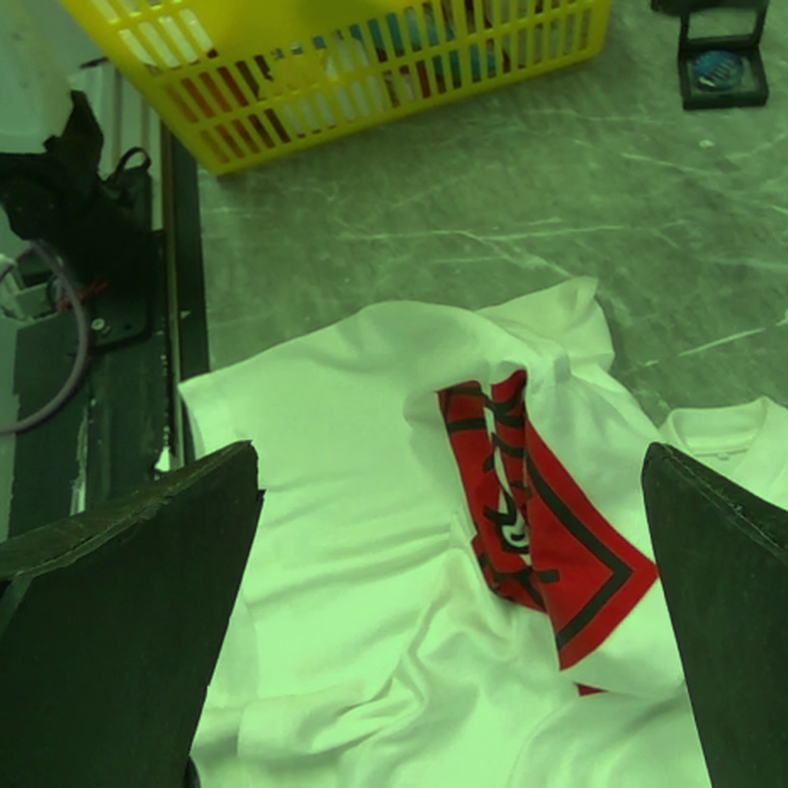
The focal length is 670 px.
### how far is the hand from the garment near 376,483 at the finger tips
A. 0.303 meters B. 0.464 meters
A.

